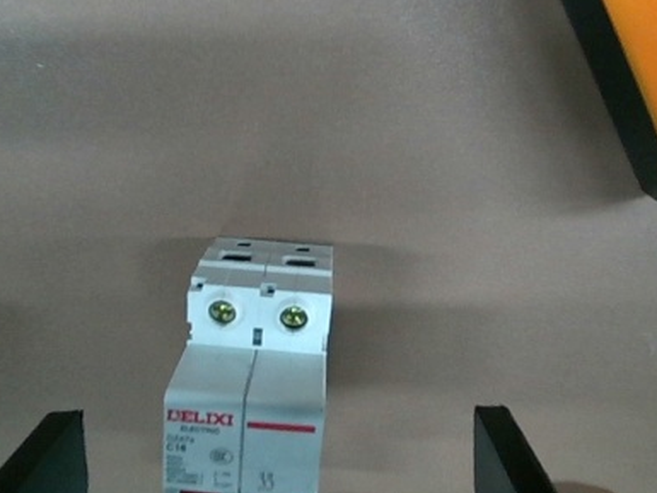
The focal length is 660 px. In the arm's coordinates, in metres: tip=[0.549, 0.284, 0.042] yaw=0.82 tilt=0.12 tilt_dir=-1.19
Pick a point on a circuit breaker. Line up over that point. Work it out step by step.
Circuit breaker: at (253, 435)
Where the gripper would land: (279, 420)
Offset right in the image ≈ -0.003 m
Offset up in the image ≈ 0.008 m, after correcting for the viewing angle (in raw pixels, the point is below the landing spot)
Image right, in the arm's axes = (cos(yaw), sin(yaw)) = (cos(0.82), sin(0.82)) = (0.682, 0.731)
Image up, in the arm's axes = (-sin(yaw), cos(yaw)) = (-0.731, 0.682)
Move = offset right × image right + offset up × image up = -0.003 × (0.682, 0.731) + 0.008 × (-0.731, 0.682) = (-0.008, 0.003) m
Target = tip + move = (0.549, 0.284) + (-0.008, 0.003) = (0.541, 0.287) m
Distance to move = √((-0.008)² + 0.003²) = 0.009 m
Already lined up (within 0.02 m)? 0.009 < 0.02, so yes
